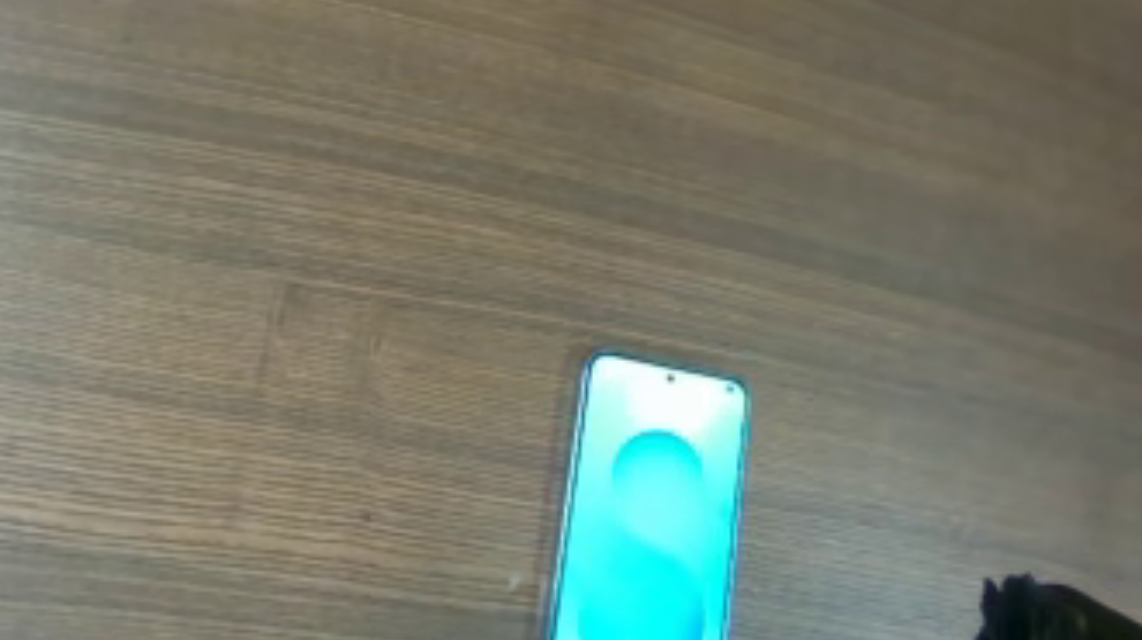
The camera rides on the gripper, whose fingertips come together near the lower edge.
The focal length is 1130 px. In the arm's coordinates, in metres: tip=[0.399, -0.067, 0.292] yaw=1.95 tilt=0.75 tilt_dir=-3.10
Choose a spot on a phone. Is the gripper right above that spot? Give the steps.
Phone: pixel (662, 423)
Spot straight below the gripper: (207, 543)
Error right in the picture ≈ 0.168 m
Error up in the picture ≈ 0.045 m
Picture right, in the arm's axes = (cos(yaw), sin(yaw)) = (cos(1.95), sin(1.95)) = (-0.370, 0.929)
Picture up, in the arm's axes = (-sin(yaw), cos(yaw)) = (-0.929, -0.370)
Move = error right × picture right + error up × picture up = 0.168 × (-0.370, 0.929) + 0.045 × (-0.929, -0.370) = (-0.104, 0.139) m
Goal = tip + move = (0.399, -0.067) + (-0.104, 0.139) = (0.295, 0.072) m
Length of the move = √((-0.104)² + 0.139²) = 0.174 m
Lined up (within 0.02 m)? 0.174 ≥ 0.02, so no
